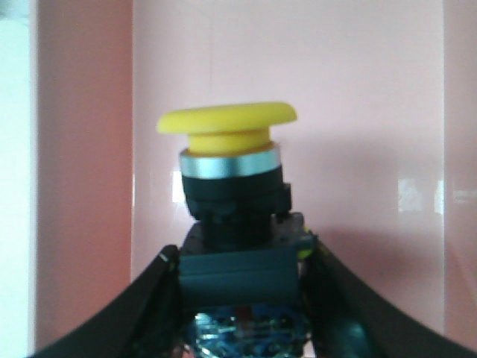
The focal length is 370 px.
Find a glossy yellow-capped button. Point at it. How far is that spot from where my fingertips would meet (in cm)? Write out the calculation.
Where the fingertips would meet: at (245, 271), depth ≈ 11.7 cm
Glossy yellow-capped button: at (234, 128), depth ≈ 8.8 cm
Ahead = object depth - fingertip depth = 8.8 - 11.7 = -2.9 cm
Right of the fingertips ≈ -0.3 cm
Down from the fingertips ≈ -4.2 cm
Total distance = √(ahead² + right² + down²) = √((-2.9)² + (-0.3)² + (-4.2)²) = 5.1 cm
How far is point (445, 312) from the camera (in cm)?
24.6
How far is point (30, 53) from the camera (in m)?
0.18
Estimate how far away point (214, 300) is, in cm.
9.4
